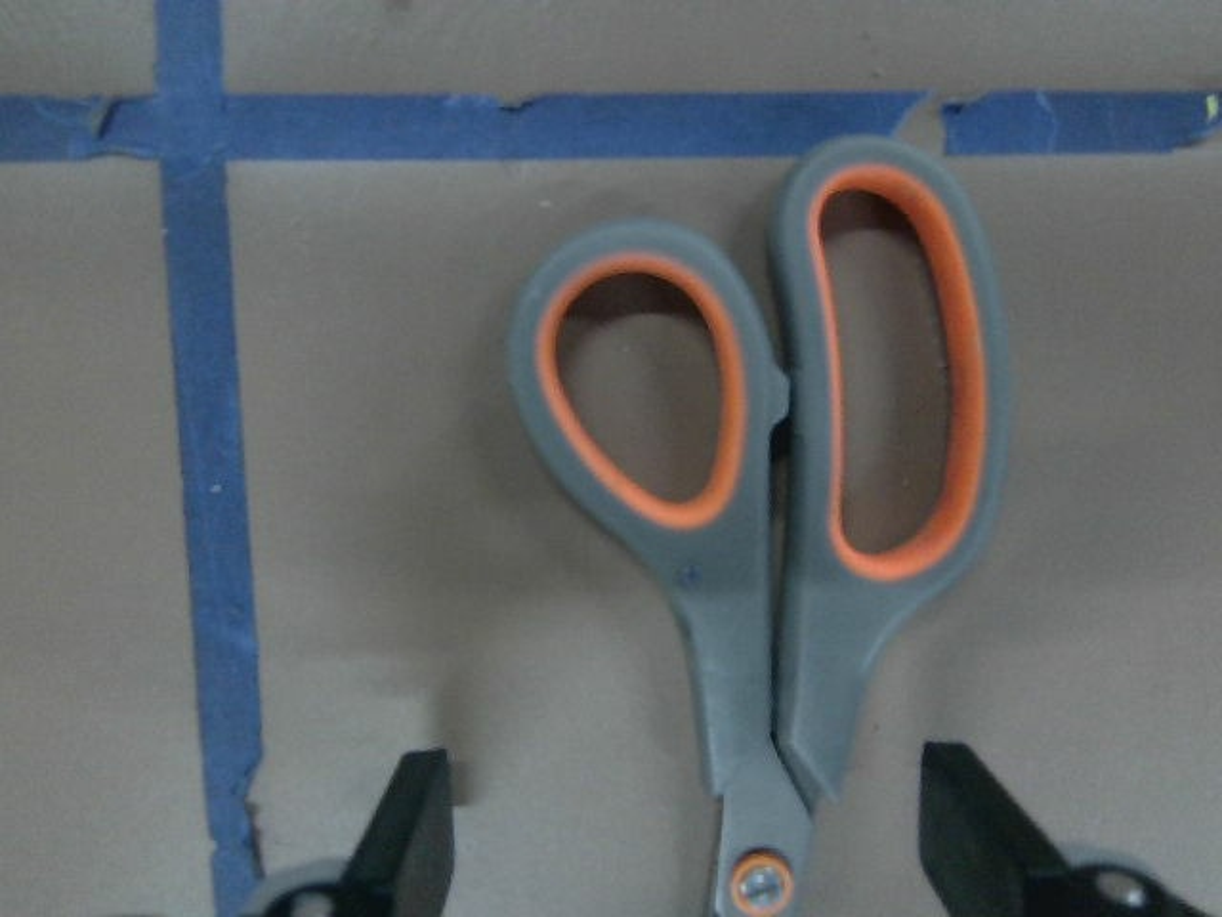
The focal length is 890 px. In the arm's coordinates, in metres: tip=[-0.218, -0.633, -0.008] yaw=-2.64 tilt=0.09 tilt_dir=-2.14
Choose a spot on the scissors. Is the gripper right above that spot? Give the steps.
Scissors: at (778, 698)
Going straight down, the gripper lands at: (680, 778)
Gap right in the picture ~ 0.015 m
Gap up in the picture ~ 0.018 m
Picture right, in the arm's axes = (cos(yaw), sin(yaw)) = (cos(-2.64), sin(-2.64)) = (-0.877, -0.481)
Picture up, in the arm's axes = (-sin(yaw), cos(yaw)) = (0.481, -0.877)
Move = gap right * picture right + gap up * picture up = 0.015 * (-0.877, -0.481) + 0.018 * (0.481, -0.877) = (-0.004, -0.023) m
New position = tip + move = (-0.218, -0.633) + (-0.004, -0.023) = (-0.222, -0.656) m
Distance to move = sqrt((-0.004)**2 + (-0.023)**2) = 0.023 m
Lined up (within 0.02 m)? 0.023 >= 0.02, so no
